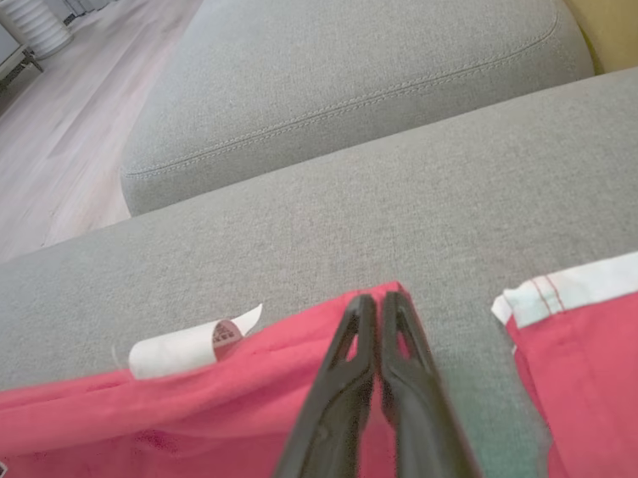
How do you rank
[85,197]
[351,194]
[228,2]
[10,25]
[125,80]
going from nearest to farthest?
[351,194], [228,2], [85,197], [125,80], [10,25]

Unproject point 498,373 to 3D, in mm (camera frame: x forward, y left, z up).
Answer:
(150, -69, -52)

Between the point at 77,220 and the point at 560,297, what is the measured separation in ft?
4.516

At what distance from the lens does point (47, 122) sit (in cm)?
201.9

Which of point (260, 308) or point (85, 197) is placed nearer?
point (260, 308)

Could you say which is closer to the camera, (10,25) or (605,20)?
(605,20)

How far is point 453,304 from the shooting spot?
178 mm

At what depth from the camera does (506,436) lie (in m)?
0.136

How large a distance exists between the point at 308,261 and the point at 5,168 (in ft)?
6.736

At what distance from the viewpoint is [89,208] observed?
1299 mm

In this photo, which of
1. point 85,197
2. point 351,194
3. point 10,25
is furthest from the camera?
point 10,25

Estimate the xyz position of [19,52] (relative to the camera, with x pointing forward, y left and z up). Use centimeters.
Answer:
(262.9, 169.3, 105.7)

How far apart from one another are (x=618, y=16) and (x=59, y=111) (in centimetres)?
223.0

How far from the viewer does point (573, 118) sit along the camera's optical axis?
24.3 centimetres

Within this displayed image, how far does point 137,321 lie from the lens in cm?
25.2

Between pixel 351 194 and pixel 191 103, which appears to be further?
pixel 191 103

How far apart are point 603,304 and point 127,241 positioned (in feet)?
1.032

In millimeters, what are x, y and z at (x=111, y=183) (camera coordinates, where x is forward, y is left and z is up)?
(1337, 609, 161)

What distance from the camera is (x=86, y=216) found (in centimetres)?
126.8

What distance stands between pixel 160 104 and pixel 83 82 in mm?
1968

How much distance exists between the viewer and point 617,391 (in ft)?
0.349

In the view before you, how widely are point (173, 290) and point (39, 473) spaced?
109 mm

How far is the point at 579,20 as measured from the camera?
410 millimetres
